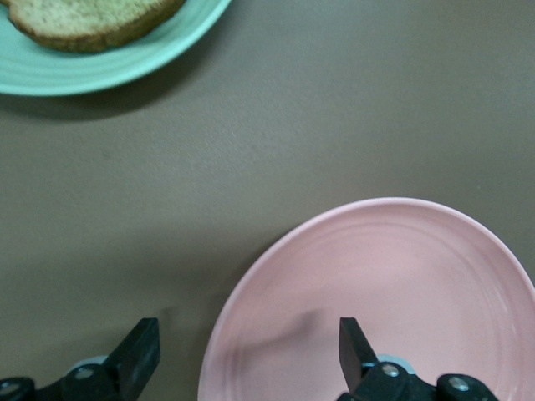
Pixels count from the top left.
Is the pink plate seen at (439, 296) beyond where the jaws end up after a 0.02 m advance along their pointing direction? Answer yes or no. yes
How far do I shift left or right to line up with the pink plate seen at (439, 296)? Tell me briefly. 0.11 m right, approximately.
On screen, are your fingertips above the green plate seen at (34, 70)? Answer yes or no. No.
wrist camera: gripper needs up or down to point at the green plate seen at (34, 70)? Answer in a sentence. Camera frame says up.
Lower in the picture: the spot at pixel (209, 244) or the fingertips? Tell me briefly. In the picture, the fingertips appear lower than the spot at pixel (209, 244).
